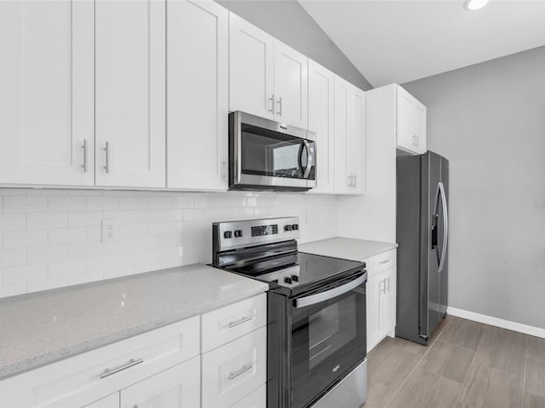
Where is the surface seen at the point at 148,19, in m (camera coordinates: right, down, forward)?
(-0.56, -0.82, 1.29)

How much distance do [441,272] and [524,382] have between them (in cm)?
106

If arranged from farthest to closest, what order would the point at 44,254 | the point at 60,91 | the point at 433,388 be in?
the point at 433,388
the point at 44,254
the point at 60,91

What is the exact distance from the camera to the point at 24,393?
2.53ft

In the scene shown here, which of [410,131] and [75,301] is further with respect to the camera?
[410,131]

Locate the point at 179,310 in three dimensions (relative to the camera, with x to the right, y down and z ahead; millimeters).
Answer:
(-351, 404, 1094)

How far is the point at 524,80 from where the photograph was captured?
2.99 metres

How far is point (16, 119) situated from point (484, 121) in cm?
386

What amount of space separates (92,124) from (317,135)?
159 centimetres

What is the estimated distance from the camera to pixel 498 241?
3.11 m

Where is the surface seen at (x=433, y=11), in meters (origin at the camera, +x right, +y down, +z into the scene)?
(1.39, -1.68, 2.61)

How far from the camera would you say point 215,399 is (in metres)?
1.21

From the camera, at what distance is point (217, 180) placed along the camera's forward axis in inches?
62.3

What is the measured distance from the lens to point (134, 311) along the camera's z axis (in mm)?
1069

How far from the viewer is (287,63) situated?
2.01m

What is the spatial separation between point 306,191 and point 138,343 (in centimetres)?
153

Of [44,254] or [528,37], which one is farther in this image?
[528,37]

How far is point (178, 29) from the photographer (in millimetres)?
1399

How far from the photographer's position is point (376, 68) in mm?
3465

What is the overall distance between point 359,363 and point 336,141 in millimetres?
1696

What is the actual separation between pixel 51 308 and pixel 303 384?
1.18m

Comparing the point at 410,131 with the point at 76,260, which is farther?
the point at 410,131

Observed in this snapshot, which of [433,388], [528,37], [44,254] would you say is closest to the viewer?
[44,254]
